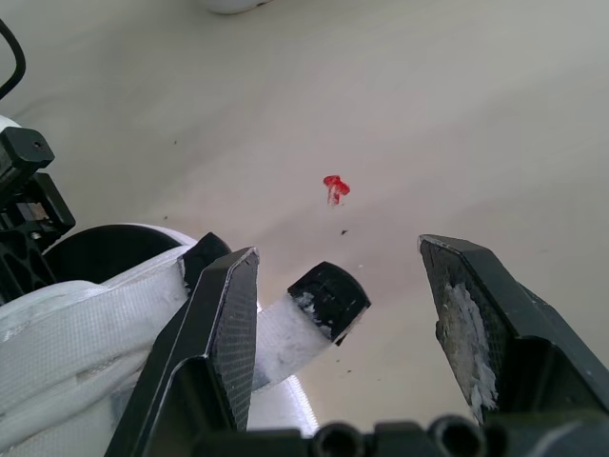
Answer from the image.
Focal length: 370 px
depth reading for the spot at pixel 286,337:
9.9 centimeters.
the spot at pixel 325,178 depth (from camera):
16.9 centimeters.
depth of the spot at pixel 128,222:
20.1 centimeters.
